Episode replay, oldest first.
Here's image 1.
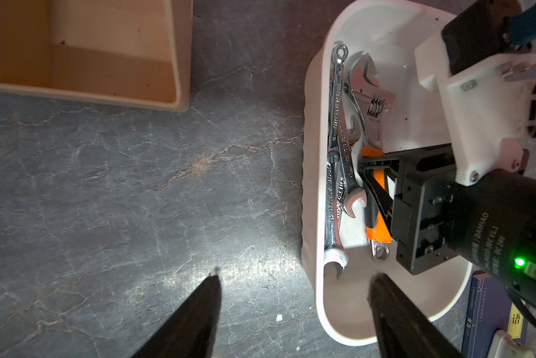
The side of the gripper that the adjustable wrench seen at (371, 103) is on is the right.
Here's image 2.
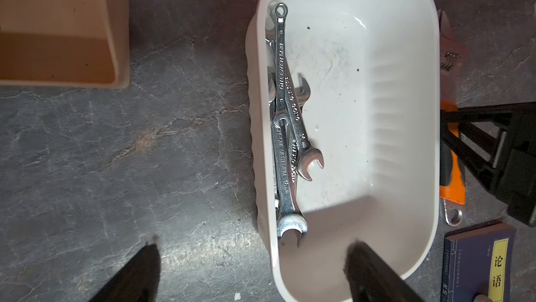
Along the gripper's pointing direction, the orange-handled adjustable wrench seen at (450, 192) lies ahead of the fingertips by 13.2 centimetres.
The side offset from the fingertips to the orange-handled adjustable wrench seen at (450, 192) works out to 20.9 centimetres to the right.
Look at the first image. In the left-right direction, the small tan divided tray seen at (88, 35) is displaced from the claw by 13.9 centimetres to the left.
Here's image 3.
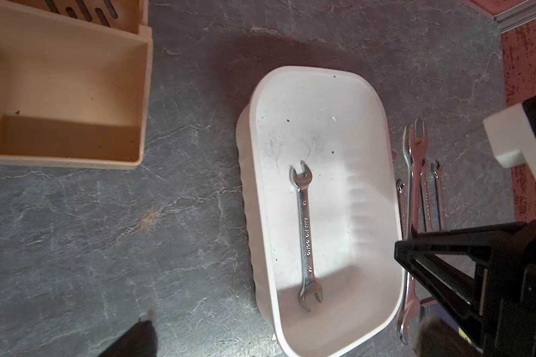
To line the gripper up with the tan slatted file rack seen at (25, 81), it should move 18.4 centimetres to the left and 5.7 centimetres up.
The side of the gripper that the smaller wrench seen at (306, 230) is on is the right.
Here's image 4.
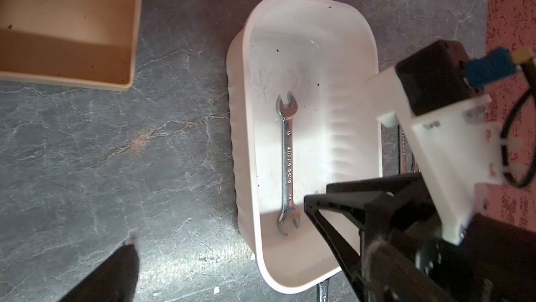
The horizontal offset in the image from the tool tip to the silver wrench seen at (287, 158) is 4.0 centimetres to the right.
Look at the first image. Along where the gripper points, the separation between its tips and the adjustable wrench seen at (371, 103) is 16.6 centimetres.
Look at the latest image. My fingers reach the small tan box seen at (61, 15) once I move 14.1 centimetres to the left, 7.1 centimetres up and 12.7 centimetres forward.
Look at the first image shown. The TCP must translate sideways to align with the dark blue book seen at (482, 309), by 27.2 centimetres to the right.
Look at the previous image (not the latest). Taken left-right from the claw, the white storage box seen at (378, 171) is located 10.4 centimetres to the right.
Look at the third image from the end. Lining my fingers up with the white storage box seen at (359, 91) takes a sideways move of 11.4 centimetres to the right.
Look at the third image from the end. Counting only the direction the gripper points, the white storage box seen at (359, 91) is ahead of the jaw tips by 18.2 centimetres.
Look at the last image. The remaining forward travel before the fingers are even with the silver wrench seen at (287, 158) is 17.0 centimetres.
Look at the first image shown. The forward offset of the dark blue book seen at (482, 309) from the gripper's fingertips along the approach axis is 13.0 centimetres.
